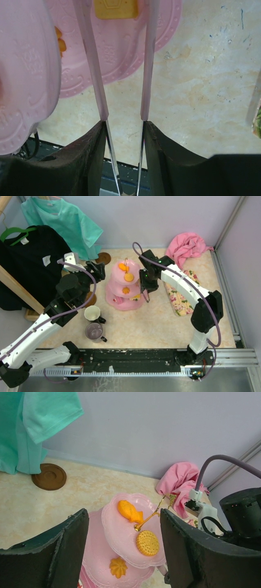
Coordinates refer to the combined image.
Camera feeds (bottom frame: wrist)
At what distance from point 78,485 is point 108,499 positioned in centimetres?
11.4

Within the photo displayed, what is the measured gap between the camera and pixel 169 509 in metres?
0.73

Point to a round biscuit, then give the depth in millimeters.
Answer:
[147, 543], 328 millimeters

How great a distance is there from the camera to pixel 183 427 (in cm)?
67.0

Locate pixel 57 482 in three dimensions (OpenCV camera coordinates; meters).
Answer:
(-0.241, -0.025, 0.572)

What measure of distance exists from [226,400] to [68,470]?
0.60m

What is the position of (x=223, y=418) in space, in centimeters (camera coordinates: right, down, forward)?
(34.3, -26.6, 66.2)

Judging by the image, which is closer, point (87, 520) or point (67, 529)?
point (67, 529)

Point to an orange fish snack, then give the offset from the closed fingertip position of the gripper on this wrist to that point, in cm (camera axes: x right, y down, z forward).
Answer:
[130,511], offset (0.4, 2.2, 19.3)

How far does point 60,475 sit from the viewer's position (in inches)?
23.28

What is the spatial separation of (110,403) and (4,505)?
433mm

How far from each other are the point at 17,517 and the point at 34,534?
6.7 centimetres

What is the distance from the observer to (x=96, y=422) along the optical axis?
59.8 centimetres

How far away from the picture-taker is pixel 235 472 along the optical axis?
0.88m

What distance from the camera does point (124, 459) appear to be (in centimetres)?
75.0

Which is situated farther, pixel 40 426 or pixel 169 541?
pixel 40 426

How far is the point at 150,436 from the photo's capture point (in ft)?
2.22

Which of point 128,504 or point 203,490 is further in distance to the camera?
point 203,490

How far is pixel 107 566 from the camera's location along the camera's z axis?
1.240 feet
